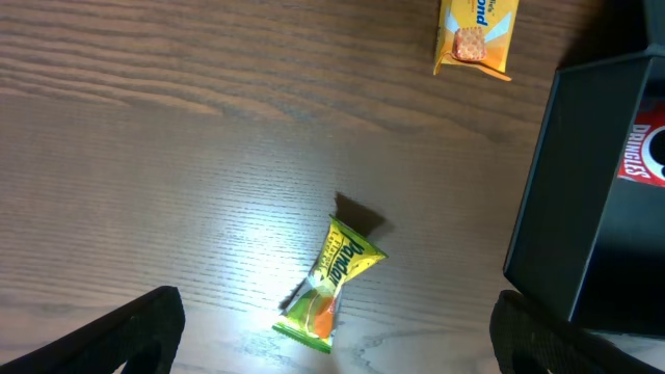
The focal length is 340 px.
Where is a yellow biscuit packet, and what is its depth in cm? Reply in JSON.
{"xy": [476, 21], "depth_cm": 23.4}
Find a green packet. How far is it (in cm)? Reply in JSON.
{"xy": [306, 322], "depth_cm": 28.8}
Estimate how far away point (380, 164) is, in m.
0.284
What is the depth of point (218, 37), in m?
0.262
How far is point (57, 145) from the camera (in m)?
0.279
